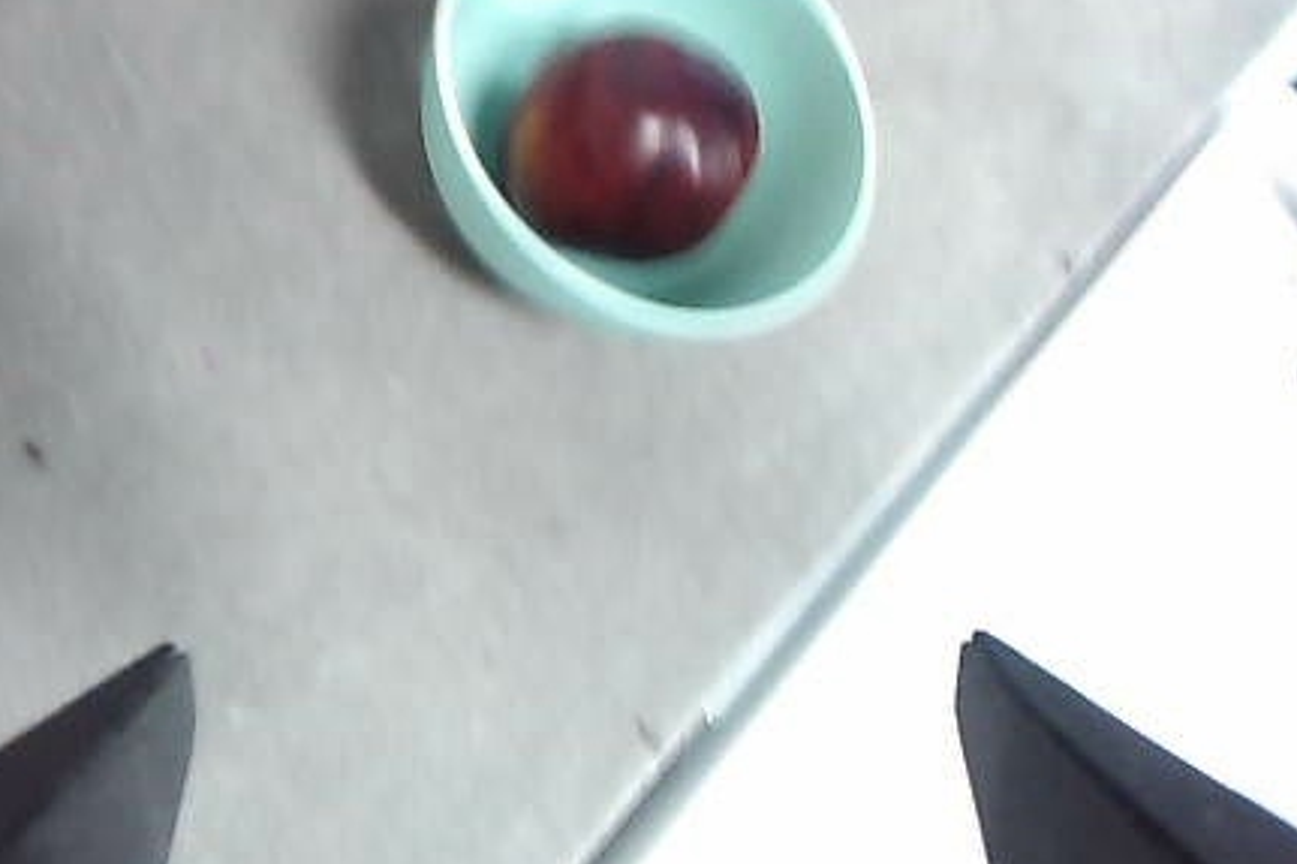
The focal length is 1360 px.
- the dark maroon plum width (m): 0.059
